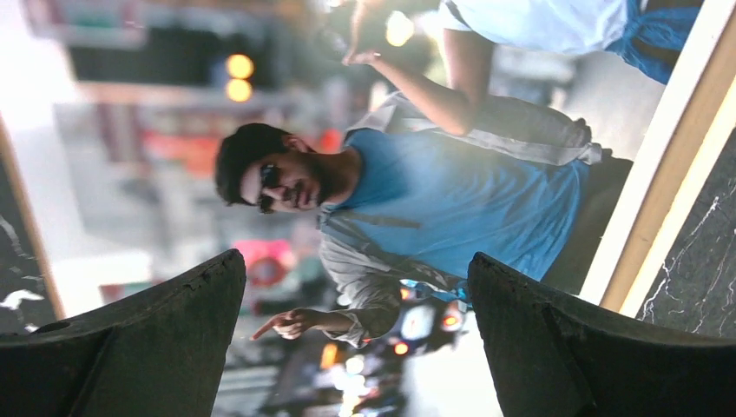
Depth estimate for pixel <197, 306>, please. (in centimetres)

Depth: 10.5 centimetres.

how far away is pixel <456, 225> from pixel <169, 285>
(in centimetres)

13.9 centimetres or so.

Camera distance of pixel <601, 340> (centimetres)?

Maybe 6.6 centimetres.

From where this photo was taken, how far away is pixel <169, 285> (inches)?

Roughly 4.0 inches from the viewpoint.

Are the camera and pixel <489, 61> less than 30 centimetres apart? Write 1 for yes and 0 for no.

1

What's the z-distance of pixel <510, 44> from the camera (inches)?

6.2 inches from the camera.

